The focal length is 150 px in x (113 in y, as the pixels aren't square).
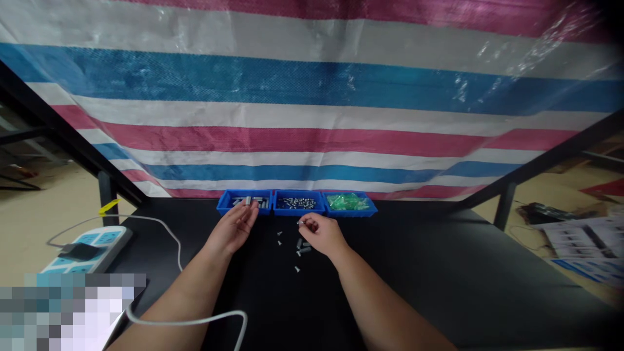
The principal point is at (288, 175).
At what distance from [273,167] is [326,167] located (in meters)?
0.145

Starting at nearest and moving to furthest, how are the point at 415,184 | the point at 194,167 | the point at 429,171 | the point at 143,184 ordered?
the point at 194,167 < the point at 429,171 < the point at 415,184 < the point at 143,184

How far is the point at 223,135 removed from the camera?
31.2 cm

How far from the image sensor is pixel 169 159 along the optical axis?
36.3 centimetres

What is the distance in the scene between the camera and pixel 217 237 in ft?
1.001

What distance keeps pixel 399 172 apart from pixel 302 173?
27.3cm

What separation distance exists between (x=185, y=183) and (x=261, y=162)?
258mm

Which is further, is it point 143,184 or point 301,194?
point 143,184

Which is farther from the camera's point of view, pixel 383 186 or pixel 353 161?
pixel 383 186

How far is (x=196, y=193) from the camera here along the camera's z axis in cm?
49.9

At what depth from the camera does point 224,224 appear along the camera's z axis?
322 mm

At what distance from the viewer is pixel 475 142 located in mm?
364

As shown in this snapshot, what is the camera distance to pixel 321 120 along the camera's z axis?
0.302 m

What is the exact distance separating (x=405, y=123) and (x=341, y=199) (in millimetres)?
288

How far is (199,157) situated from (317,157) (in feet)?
0.933

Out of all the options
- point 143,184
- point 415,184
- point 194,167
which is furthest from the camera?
point 143,184

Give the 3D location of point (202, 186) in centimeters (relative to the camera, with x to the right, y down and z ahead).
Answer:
(-25.7, 4.4, 45.6)

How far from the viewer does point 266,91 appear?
0.256 m

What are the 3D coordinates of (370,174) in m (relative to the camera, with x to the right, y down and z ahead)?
(0.236, -0.001, 0.439)

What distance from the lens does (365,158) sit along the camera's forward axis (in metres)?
0.393

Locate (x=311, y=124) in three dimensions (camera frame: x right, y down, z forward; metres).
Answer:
(0.046, -0.134, 0.309)

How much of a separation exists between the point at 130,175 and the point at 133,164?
0.087m

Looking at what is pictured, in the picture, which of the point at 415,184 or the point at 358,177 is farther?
the point at 415,184
